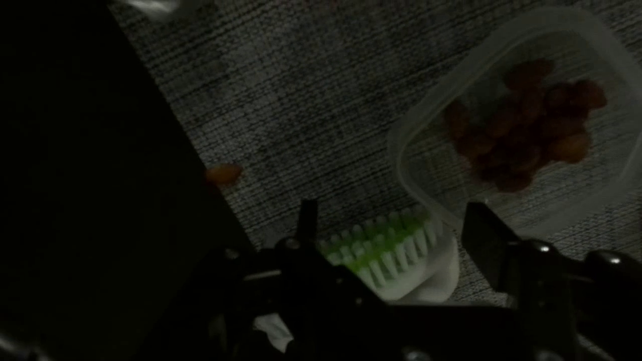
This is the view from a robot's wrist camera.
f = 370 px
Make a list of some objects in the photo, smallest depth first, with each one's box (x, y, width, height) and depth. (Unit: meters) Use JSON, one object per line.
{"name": "brown raisin", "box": [504, 58, 50, 34], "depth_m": 0.166}
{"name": "brown raisin", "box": [570, 80, 37, 29], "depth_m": 0.167}
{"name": "brown raisin", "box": [520, 88, 25, 37], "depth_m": 0.168}
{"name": "brown raisin", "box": [547, 132, 44, 31], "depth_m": 0.169}
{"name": "brown raisin", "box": [545, 83, 27, 27], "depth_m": 0.169}
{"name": "brown raisin", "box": [539, 116, 45, 23], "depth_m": 0.170}
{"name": "brown raisin", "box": [486, 106, 33, 32], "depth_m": 0.171}
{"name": "brown raisin", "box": [444, 100, 26, 40], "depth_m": 0.174}
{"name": "green and white brush", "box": [318, 206, 119, 94], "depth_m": 0.175}
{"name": "brown raisin", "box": [456, 133, 40, 26], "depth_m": 0.177}
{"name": "brown raisin", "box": [496, 173, 36, 20], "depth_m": 0.183}
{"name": "brown raisin", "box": [205, 164, 37, 22], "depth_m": 0.184}
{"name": "clear plastic container", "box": [389, 8, 253, 231], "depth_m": 0.186}

